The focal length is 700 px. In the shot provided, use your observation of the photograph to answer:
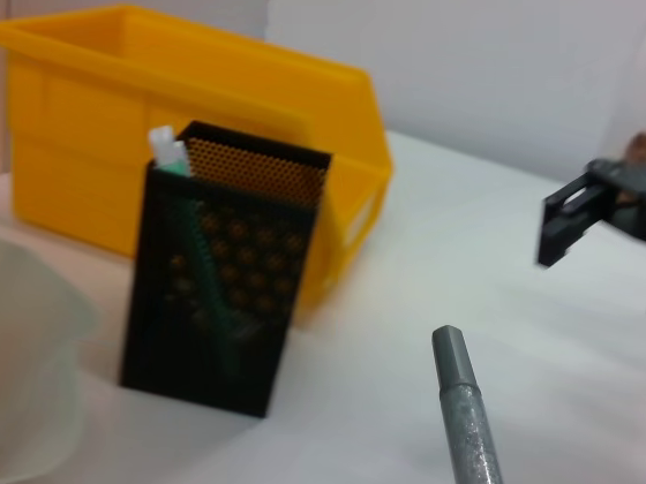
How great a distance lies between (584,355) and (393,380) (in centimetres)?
14.3

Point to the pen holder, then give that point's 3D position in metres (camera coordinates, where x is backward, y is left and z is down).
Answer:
[224, 281], at (-0.301, 0.042, 0.017)

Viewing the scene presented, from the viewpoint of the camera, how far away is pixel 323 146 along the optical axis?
49.0 centimetres

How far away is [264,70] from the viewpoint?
48.1cm

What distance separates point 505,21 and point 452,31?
5.6 cm

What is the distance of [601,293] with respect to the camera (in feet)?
1.74

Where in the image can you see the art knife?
(471, 431)

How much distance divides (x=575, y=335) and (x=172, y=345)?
276mm

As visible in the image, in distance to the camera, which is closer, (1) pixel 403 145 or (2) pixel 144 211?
(2) pixel 144 211

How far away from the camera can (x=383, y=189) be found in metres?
0.48

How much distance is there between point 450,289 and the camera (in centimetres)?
48.5

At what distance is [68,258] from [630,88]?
2.52 meters

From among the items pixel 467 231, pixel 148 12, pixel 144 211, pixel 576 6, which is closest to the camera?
pixel 144 211

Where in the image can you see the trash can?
(109, 120)

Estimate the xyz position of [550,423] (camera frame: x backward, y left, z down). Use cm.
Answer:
(-37.3, -12.1, 9.7)

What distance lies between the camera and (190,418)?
1.046 ft

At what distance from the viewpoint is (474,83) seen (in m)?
0.78

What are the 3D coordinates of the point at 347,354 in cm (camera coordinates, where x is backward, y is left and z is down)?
(-39.0, -1.4, 6.3)

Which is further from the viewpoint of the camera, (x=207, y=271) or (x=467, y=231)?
(x=467, y=231)

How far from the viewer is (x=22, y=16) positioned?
47.0cm
